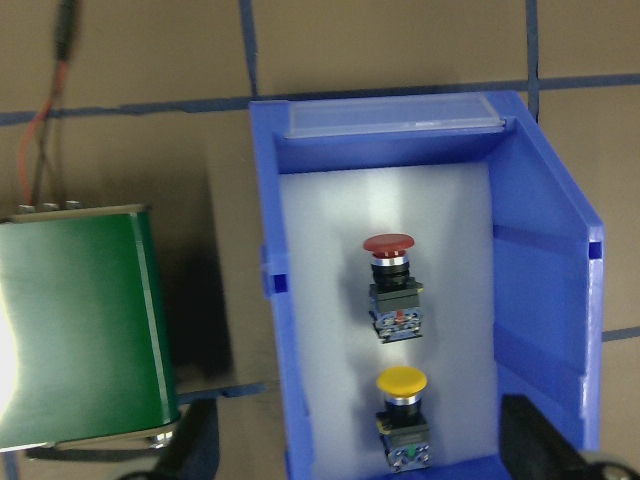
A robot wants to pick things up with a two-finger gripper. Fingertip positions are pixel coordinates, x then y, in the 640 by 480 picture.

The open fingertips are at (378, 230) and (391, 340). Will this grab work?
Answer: No

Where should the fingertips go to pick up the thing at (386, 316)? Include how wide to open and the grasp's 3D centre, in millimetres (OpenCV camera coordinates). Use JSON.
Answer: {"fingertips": [[354, 291], [426, 279]], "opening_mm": 59, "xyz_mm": [54, 36, 366]}

